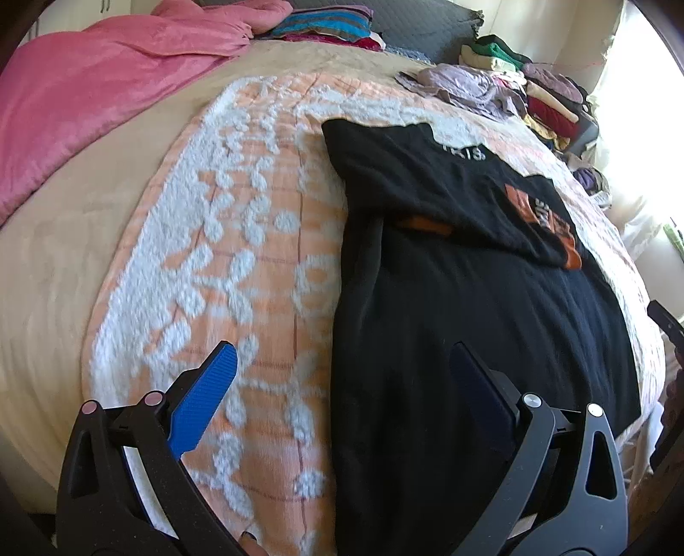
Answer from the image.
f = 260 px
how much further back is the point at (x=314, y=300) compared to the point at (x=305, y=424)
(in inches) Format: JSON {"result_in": 1.9}
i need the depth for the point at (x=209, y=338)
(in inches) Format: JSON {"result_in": 5.4}
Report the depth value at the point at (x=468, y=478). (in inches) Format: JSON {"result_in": 4.3}
